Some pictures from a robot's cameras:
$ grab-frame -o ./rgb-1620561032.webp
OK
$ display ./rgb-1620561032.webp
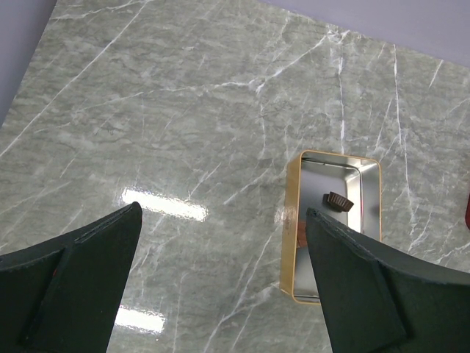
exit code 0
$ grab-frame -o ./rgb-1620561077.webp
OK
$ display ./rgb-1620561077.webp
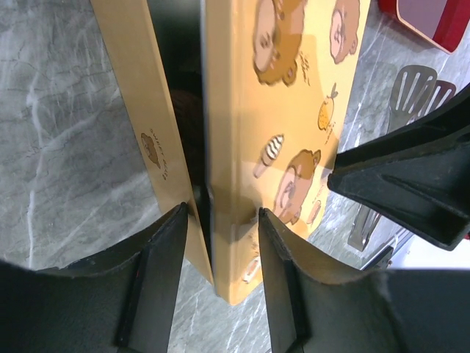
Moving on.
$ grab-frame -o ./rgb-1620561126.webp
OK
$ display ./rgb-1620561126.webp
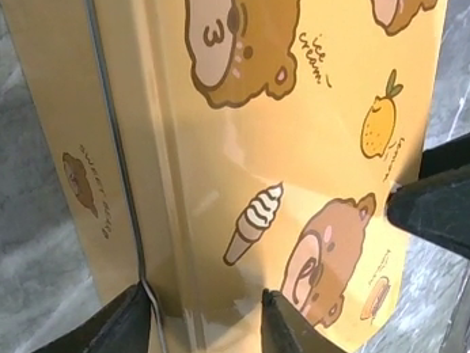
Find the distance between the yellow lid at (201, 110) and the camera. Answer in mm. roughly 113 millimetres
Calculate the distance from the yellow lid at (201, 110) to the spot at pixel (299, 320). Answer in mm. roughly 49 millimetres
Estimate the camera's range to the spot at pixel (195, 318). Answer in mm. roughly 137 millimetres
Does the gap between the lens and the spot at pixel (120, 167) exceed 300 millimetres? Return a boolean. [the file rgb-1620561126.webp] false
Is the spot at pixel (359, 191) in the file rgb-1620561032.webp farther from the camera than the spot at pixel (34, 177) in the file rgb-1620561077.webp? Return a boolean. true
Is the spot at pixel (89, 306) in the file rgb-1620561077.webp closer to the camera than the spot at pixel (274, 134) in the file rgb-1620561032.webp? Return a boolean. true
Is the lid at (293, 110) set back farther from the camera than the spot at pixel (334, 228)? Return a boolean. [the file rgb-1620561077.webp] false
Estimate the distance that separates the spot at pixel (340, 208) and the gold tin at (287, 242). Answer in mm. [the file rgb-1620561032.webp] roughly 93 millimetres
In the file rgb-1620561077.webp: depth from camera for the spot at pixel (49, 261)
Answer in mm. roughly 157 millimetres
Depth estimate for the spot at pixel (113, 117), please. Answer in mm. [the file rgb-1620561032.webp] roughly 397 millimetres
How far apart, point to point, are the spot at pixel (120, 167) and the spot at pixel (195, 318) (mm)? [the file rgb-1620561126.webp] roughly 44 millimetres
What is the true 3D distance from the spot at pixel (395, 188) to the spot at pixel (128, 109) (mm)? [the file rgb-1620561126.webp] roughly 109 millimetres
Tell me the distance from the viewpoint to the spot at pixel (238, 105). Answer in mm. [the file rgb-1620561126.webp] roughly 120 millimetres
